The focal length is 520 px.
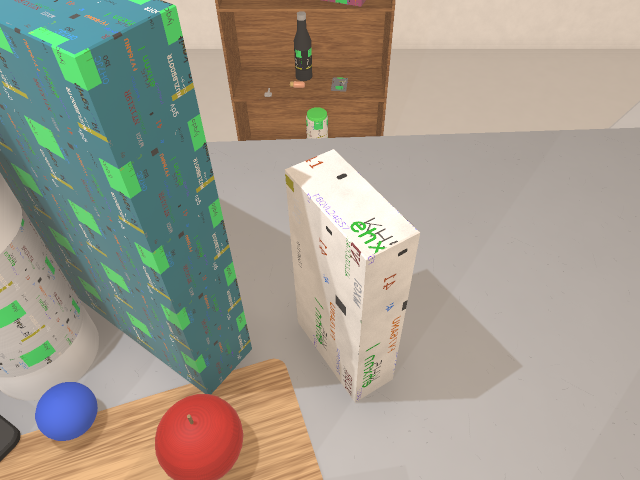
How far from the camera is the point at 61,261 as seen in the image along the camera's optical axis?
439 millimetres

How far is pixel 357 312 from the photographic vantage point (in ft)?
1.089

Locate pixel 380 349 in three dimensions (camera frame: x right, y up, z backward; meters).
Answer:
(0.044, -0.079, -0.379)

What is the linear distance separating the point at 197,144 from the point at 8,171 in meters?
0.169

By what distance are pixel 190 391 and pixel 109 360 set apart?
81 mm

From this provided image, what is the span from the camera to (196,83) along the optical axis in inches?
96.87

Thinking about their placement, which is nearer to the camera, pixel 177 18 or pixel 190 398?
pixel 177 18

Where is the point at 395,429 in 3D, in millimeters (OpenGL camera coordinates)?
(59, -147, -408)

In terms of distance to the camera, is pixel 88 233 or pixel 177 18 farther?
pixel 88 233

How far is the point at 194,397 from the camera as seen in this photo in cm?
37.4

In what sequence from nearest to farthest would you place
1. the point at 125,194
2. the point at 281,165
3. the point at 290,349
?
1. the point at 125,194
2. the point at 290,349
3. the point at 281,165

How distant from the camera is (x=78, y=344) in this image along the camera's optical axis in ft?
1.397

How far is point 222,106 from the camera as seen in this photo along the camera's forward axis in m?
2.332

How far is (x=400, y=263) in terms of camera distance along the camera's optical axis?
0.311 meters

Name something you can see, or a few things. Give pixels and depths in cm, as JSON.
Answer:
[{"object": "ball", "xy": [66, 411], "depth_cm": 38.0}]

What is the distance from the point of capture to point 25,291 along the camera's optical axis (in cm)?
35.7

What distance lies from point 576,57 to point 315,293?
8.771 feet

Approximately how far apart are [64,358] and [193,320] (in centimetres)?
13.6
